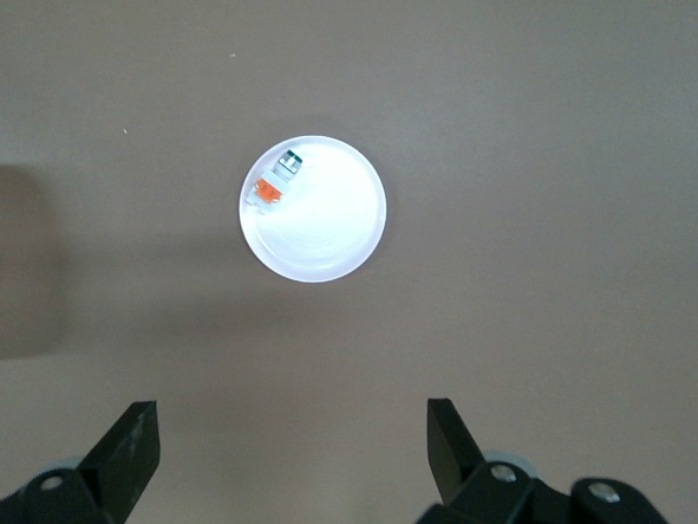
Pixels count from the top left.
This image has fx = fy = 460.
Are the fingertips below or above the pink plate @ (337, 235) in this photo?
In the photo, the fingertips are below the pink plate @ (337, 235).

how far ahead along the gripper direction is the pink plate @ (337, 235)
I'd say 43.2 cm.

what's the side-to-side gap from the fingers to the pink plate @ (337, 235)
My estimate is 3.4 cm to the right.

